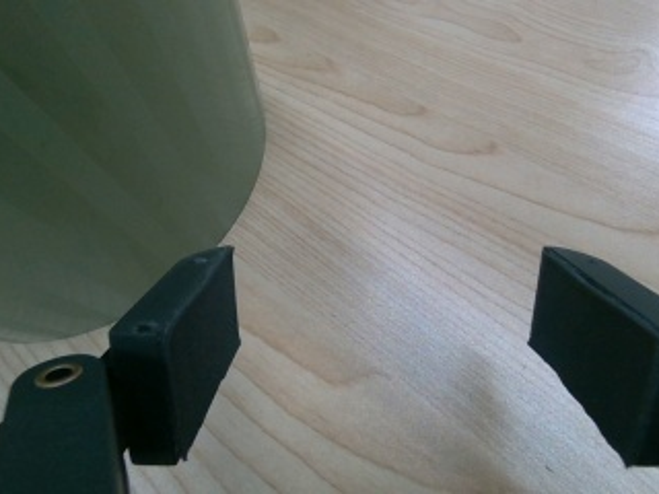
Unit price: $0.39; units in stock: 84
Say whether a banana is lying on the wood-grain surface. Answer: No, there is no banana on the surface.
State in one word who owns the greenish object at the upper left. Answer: Unknown
How far from the camera would you say the bucket wall @ (68, 155) is? Answer: 106 millimetres
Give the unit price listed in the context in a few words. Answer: $0.39 per unit
Is the point at (120, 215) out past 50 millimetres from the camera? (Y/N) Answer: Y
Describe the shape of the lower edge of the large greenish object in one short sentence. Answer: Its lower edge is rounded, curving across the table.
